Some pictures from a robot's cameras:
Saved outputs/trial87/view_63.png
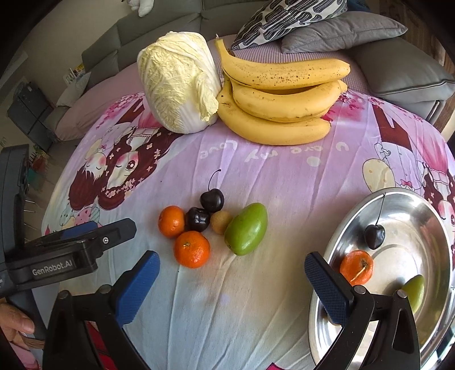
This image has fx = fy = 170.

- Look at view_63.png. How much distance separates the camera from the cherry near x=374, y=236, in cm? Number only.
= 13.7
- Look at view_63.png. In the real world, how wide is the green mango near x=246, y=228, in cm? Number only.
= 3.6
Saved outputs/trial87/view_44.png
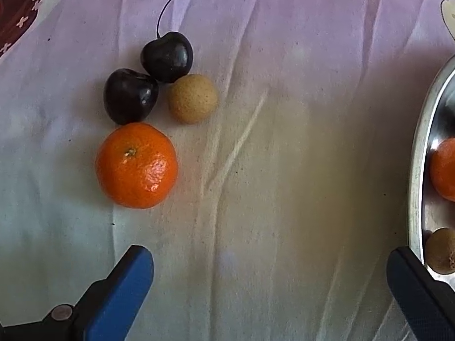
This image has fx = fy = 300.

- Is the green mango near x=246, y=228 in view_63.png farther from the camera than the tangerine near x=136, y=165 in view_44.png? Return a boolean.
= True
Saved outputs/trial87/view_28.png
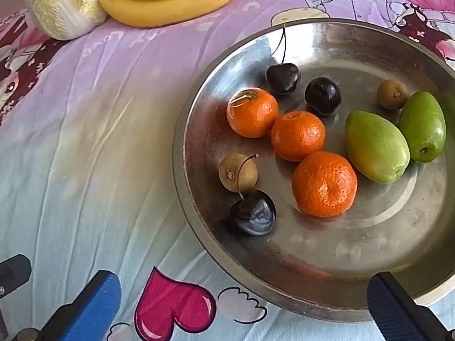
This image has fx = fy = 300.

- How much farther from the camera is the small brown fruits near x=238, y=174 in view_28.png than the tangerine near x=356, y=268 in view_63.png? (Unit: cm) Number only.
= 7.0
